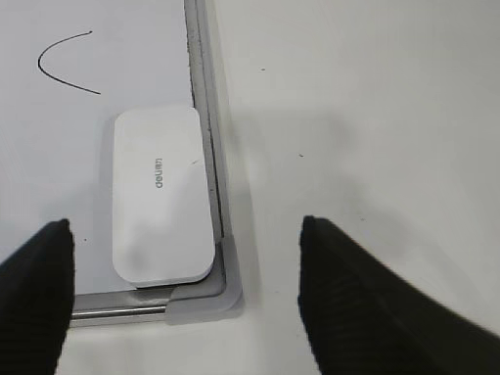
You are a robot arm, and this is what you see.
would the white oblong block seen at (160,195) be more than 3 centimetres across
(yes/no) Yes
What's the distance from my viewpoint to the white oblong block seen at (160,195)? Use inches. 12.4
